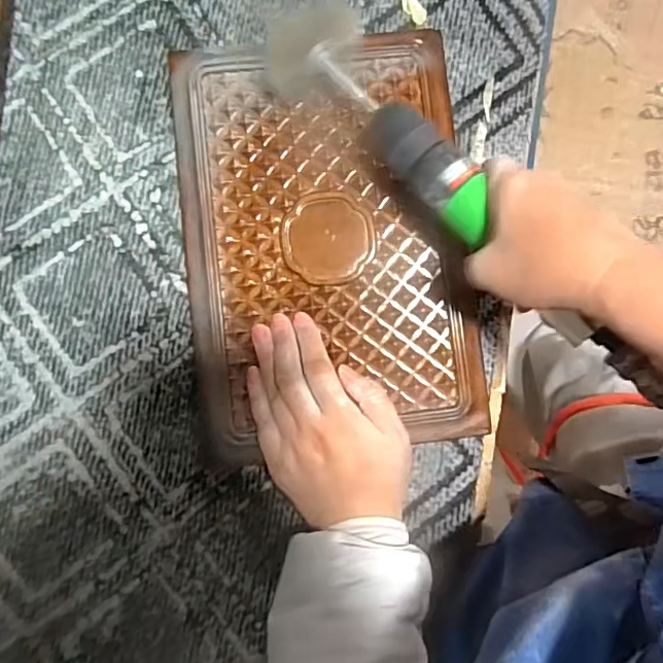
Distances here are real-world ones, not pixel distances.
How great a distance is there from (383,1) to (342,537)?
407mm

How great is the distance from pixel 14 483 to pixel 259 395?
0.195 metres

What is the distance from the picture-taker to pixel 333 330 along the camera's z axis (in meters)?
0.436

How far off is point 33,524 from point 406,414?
0.283 metres

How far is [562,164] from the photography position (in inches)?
49.77

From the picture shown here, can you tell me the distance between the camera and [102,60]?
460 mm

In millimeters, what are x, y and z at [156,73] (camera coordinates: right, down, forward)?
(-136, -203, 459)

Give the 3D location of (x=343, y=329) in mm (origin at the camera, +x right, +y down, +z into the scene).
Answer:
(10, -2, 436)

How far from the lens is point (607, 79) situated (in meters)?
1.277

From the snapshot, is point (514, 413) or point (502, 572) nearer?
point (502, 572)

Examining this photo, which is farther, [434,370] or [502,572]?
[434,370]

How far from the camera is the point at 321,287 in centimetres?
43.7

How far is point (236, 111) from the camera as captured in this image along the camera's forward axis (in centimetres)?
43.7

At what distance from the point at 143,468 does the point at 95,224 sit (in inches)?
7.39

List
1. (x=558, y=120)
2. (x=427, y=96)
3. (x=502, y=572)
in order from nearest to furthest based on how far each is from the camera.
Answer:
(x=502, y=572)
(x=427, y=96)
(x=558, y=120)

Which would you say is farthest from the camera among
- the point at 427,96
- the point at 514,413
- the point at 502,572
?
the point at 514,413

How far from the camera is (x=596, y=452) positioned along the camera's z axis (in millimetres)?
573

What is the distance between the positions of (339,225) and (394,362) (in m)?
0.110

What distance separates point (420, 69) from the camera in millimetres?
432

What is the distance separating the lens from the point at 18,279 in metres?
0.461

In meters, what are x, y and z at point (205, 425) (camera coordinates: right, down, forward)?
(-0.093, 0.069, 0.460)

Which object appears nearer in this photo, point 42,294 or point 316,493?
point 316,493

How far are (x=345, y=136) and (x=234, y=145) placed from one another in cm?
8.4
